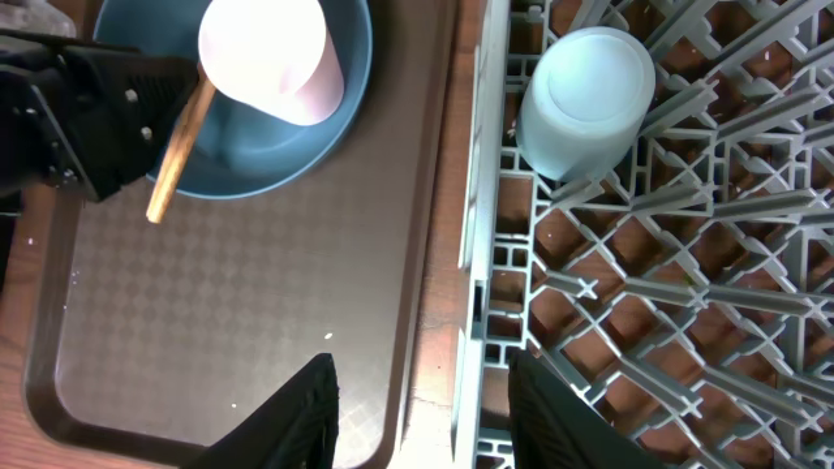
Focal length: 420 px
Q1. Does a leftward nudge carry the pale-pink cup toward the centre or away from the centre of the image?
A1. away from the centre

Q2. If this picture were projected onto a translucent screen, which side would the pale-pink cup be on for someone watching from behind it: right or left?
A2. right

